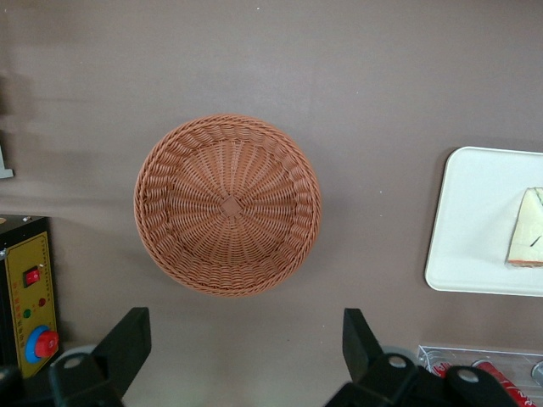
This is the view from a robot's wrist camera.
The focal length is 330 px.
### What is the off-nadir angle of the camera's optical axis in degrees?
12°.

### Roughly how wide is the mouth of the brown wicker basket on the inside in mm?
273 millimeters.

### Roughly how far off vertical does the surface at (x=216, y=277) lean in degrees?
35°.

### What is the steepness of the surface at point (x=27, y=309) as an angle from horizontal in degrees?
89°.

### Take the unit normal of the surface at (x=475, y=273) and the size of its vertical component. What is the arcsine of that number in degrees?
90°.

